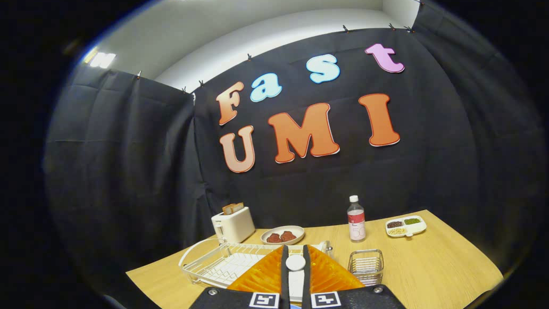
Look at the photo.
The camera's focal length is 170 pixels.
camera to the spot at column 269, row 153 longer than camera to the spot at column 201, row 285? yes
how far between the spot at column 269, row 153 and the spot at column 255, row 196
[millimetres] 304 mm
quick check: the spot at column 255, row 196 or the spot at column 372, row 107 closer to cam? the spot at column 372, row 107
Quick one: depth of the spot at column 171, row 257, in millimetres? 548 mm
